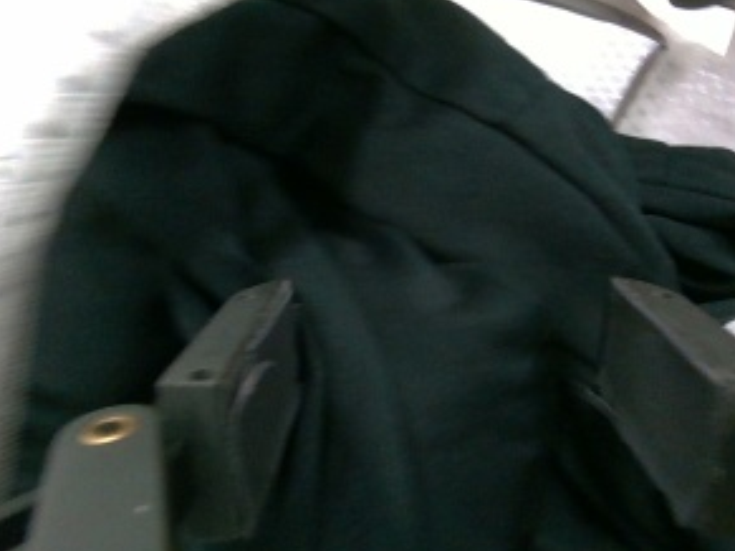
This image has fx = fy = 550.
Say whether point [524, 216] is located less than 100 millimeters from the camera that shot this. True or false? False
Estimate the distance that separates point [569, 221] and point [642, 241]. 26 millimeters
Please estimate how far point [524, 216] lies from point [130, 532]. 153 millimeters
Give me the range from the camera to point [642, 241]. 175 millimeters
Give the depth of point [130, 532] relative to the camera. 53 millimeters
camera to point [215, 403] distance pls 71 millimeters
Which one is more distant from the lens: point [577, 478] or point [728, 271]? Point [728, 271]
Give me the depth of point [569, 221]. 176 millimeters
